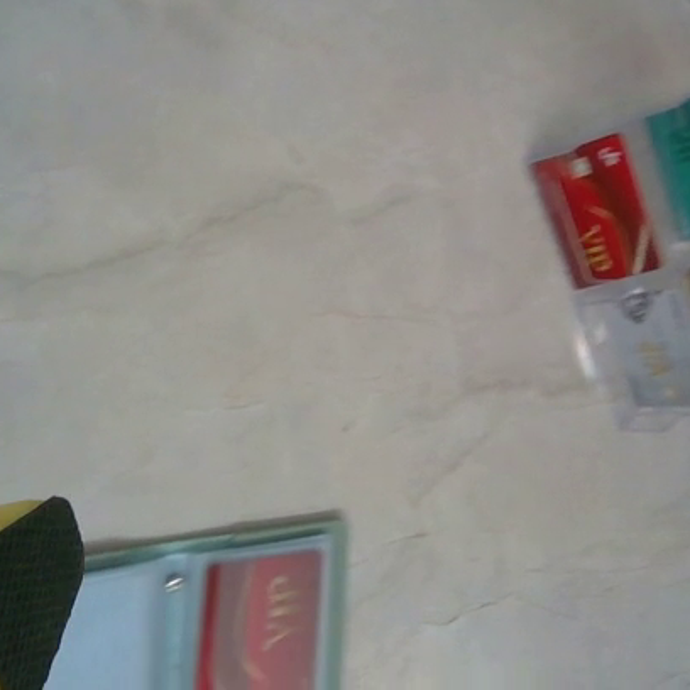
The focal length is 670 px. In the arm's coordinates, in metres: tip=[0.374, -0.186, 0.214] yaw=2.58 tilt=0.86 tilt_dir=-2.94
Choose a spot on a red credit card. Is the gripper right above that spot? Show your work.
Red credit card: at (261, 614)
Spot straight below the gripper: (59, 425)
Offset right in the picture ≈ 0.078 m
Offset up in the picture ≈ -0.082 m
Picture right, in the arm's axes = (cos(yaw), sin(yaw)) = (cos(2.58), sin(2.58)) = (-0.846, 0.533)
Picture up, in the arm's axes = (-sin(yaw), cos(yaw)) = (-0.533, -0.846)
Move = offset right × picture right + offset up × picture up = 0.078 × (-0.846, 0.533) + (-0.082) × (-0.533, -0.846) = (-0.022, 0.111) m
New position = tip + move = (0.374, -0.186) + (-0.022, 0.111) = (0.352, -0.075) m
Length of the move = √((-0.022)² + 0.111²) = 0.113 m
Lined up (within 0.02 m)? 0.113 ≥ 0.02, so no
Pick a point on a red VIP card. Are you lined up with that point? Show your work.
Red VIP card: at (587, 186)
Spot straight below the gripper: (59, 425)
Offset right in the picture ≈ 0.276 m
Offset up in the picture ≈ 0.124 m
Picture right, in the arm's axes = (cos(yaw), sin(yaw)) = (cos(2.58), sin(2.58)) = (-0.846, 0.533)
Picture up, in the arm's axes = (-sin(yaw), cos(yaw)) = (-0.533, -0.846)
Move = offset right × picture right + offset up × picture up = 0.276 × (-0.846, 0.533) + 0.124 × (-0.533, -0.846) = (-0.300, 0.042) m
New position = tip + move = (0.374, -0.186) + (-0.300, 0.042) = (0.074, -0.144) m
Length of the move = √((-0.300)² + 0.042²) = 0.303 m
Lined up (within 0.02 m)? 0.303 ≥ 0.02, so no
